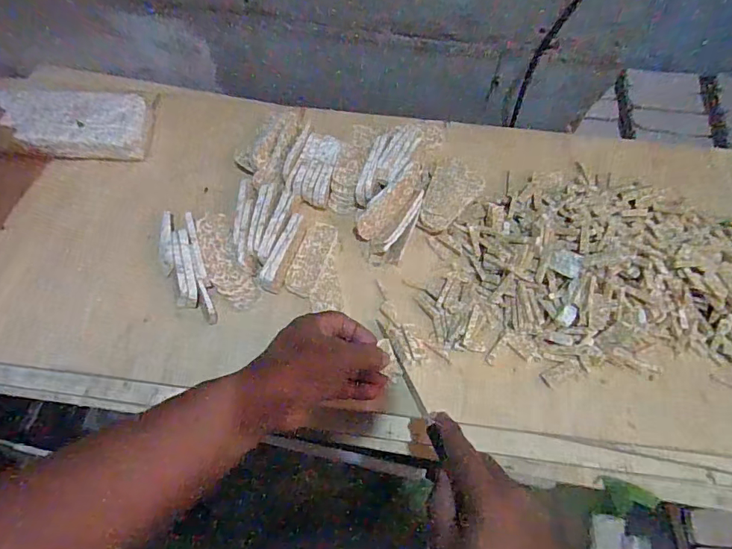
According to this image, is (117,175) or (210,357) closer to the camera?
(210,357)

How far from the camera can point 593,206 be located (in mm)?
505

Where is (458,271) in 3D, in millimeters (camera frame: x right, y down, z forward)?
(102, -3, 503)

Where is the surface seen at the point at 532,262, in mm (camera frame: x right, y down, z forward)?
(172, -12, 475)

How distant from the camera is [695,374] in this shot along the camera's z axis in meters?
0.46

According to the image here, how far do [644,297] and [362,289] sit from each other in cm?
27.7

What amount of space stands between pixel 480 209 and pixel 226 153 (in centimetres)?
32.1

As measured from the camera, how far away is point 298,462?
1.165 feet

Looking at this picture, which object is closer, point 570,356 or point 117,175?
point 570,356

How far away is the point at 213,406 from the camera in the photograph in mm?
329

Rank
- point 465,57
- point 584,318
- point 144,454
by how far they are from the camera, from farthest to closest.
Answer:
point 465,57 → point 584,318 → point 144,454

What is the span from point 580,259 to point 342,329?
24.4cm

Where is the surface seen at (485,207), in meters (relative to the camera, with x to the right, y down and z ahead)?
(0.136, -0.076, 0.520)

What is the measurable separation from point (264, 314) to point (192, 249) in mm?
103

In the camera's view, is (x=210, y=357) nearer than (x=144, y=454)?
No

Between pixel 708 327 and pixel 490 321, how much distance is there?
0.21 meters

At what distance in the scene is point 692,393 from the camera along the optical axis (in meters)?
0.46

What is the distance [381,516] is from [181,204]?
412 millimetres

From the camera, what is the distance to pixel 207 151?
57.7cm

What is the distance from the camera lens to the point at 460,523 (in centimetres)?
35.9

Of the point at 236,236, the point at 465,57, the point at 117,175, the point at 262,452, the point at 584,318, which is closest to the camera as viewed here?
the point at 262,452

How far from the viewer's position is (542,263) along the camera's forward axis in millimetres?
469

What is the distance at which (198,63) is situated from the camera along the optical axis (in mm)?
662
